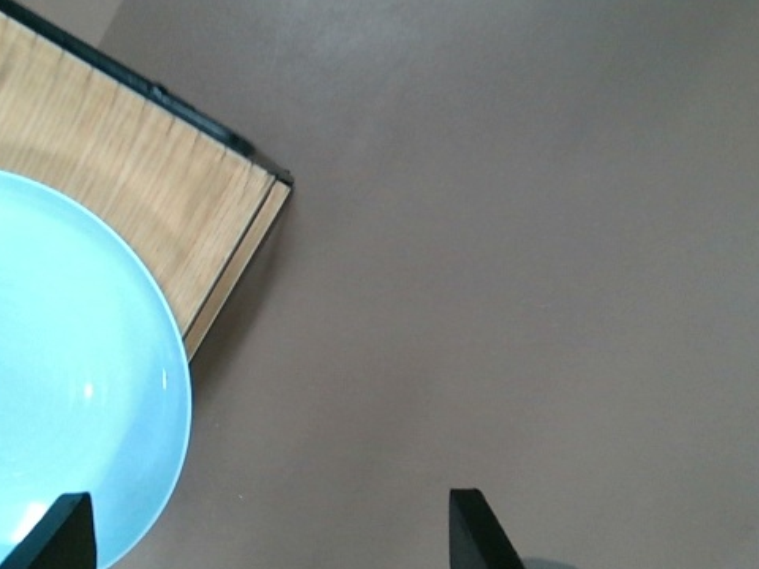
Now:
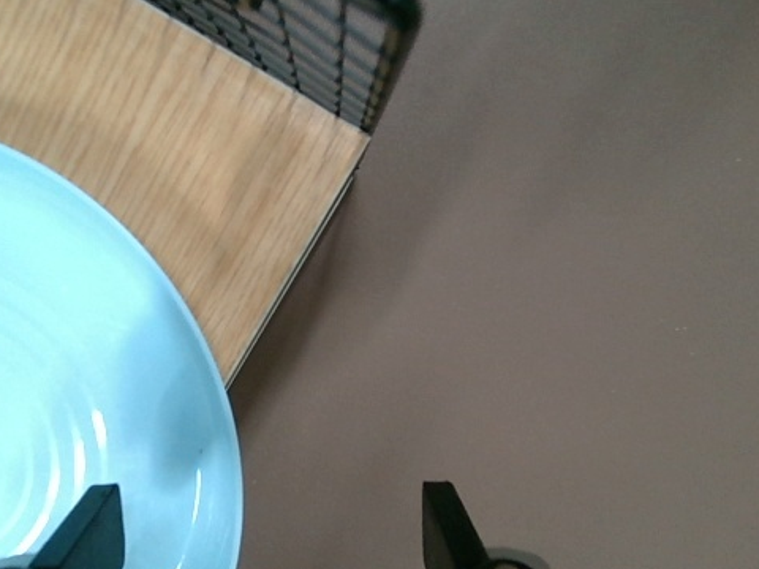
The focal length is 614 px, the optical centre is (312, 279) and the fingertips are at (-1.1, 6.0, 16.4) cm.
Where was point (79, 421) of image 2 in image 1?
[88, 361]
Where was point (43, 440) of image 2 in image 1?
[65, 370]
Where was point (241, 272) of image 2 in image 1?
[192, 262]
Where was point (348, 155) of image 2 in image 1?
[260, 188]
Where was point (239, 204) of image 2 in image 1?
[191, 219]
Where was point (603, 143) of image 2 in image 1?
[487, 164]
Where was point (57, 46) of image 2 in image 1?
[74, 117]
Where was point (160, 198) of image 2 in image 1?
[140, 215]
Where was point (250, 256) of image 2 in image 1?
[198, 252]
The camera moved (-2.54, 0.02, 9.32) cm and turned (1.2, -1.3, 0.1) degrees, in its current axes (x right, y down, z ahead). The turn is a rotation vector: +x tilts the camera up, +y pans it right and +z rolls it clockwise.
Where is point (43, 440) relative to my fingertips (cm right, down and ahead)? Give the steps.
Match in image 1: (65, 370)
Lens distortion: small
With the camera's turn undone = (65, 370) rotated by (-1.2, 1.3, -0.1) degrees = (80, 383)
Disparity in y = 383 − 440 = -57 px
Pixels from centre = 383 − 279 = 104 px
Depth = (focal length × move down − pixels from centre × move ahead) ÷ disparity = (614 × 0.02 − 104 × 9.32) ÷ (-57) = (12.28 − 969.28) ÷ (-57) = -957 ÷ (-57) = 16.8 cm
Right of the camera = (x − centre x) × depth ÷ focal length = (43 − 312) × 16.8 ÷ 614 = -7.4 cm
Down from the camera = (y − centre y) × depth ÷ focal length = (440 − 279) × 16.8 ÷ 614 = 4.4 cm
Offset = (right, down, depth) − fingertips = (-7.4, 4.4, 16.8) − (-1.1, 6.0, 16.4) = (-6.3, -1.6, 0.4) cm
Is that point where the fingertips would close? no
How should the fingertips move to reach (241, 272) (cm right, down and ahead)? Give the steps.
Match in image 1: (192, 262)
Lens distortion: small
With the camera's turn undone = (192, 262) rotated by (-1.2, 1.3, -0.1) degrees = (206, 275)
Disparity in x = 206 − 241 = -35 px
Pixels from centre = 206 − 312 = -106 px
Depth = (focal length × move right − pixels from centre × move ahead) ÷ disparity = (614 × (-2.54) − (-106) × 9.32) ÷ (-35) = (-1559.56 − (-987.92)) ÷ (-35) = -571.64 ÷ (-35) = 16.3 cm
Right of the camera = (x − centre x) × depth ÷ focal length = (241 − 312) × 16.3 ÷ 614 = -1.9 cm
Down from the camera = (y − centre y) × depth ÷ focal length = (272 − 279) × 16.3 ÷ 614 = -0.2 cm
Offset = (right, down, depth) − fingertips = (-1.9, -0.2, 16.3) − (-1.1, 6.0, 16.4) = (-0.8, -6.2, -0.1) cm
Is that point where the fingertips would close? no
